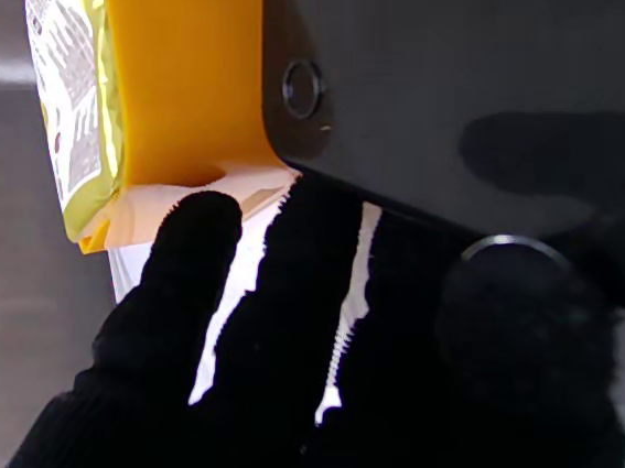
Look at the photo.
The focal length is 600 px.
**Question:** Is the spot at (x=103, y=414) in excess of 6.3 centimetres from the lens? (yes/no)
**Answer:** Yes

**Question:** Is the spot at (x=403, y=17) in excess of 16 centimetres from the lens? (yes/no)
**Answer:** No

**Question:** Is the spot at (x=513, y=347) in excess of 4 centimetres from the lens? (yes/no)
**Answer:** Yes

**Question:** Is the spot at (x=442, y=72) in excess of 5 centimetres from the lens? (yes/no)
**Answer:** Yes

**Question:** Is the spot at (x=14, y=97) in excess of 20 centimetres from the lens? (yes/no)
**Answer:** Yes

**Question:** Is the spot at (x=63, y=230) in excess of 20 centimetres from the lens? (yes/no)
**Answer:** Yes

